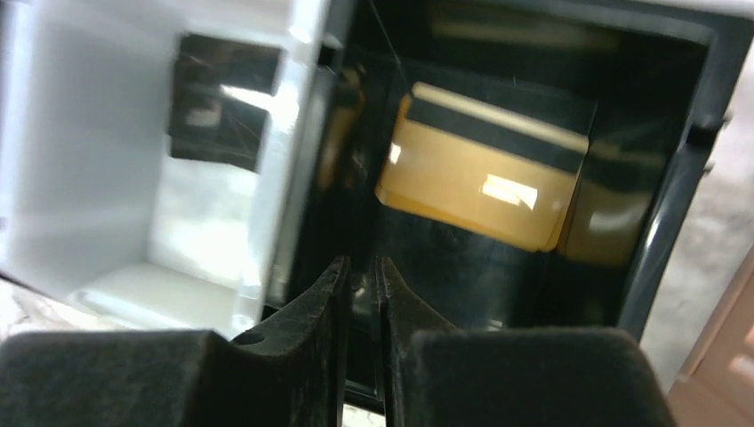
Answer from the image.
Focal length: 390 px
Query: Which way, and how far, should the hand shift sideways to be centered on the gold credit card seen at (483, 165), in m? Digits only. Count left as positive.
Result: -0.06
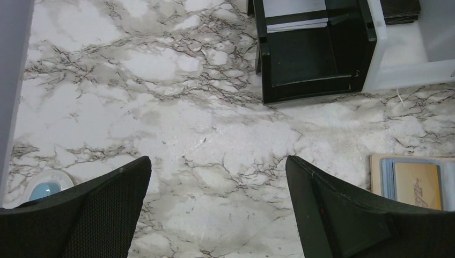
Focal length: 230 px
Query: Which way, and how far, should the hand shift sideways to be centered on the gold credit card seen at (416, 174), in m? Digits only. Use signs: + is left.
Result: -0.23
